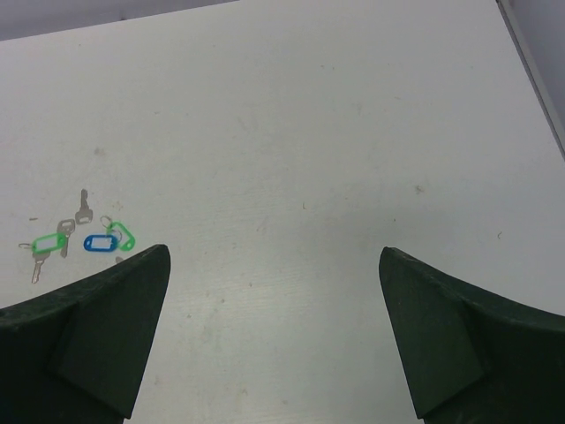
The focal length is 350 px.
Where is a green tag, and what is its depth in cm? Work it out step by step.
Location: (54, 242)
Edges: (31, 248), (65, 238)
Apparent size = sqrt((65 - 31)^2 + (248 - 238)^2) = 35 px
Actual size: about 4.9 cm
Depth = focal length * actual size / apparent size = 350 * 4.9 / 35 = 49.0 cm
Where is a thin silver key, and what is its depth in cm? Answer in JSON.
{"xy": [83, 216], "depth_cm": 47.3}
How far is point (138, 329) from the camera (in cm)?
11.6
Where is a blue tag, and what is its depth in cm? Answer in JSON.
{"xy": [97, 242], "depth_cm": 45.7}
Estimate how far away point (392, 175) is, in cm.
44.3
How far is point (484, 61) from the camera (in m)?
0.49
